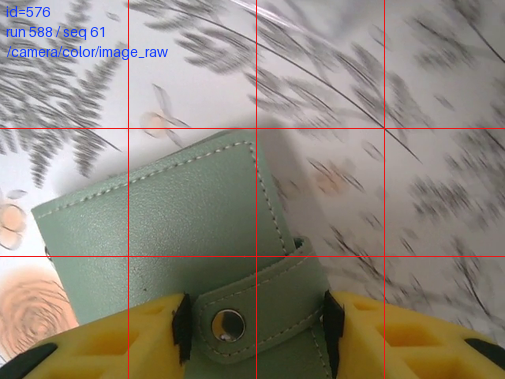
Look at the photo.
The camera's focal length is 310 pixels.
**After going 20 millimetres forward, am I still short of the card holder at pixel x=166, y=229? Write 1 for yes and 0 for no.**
0

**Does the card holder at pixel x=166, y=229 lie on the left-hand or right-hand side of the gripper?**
Left.

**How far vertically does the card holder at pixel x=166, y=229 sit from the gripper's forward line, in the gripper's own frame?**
22 millimetres up.

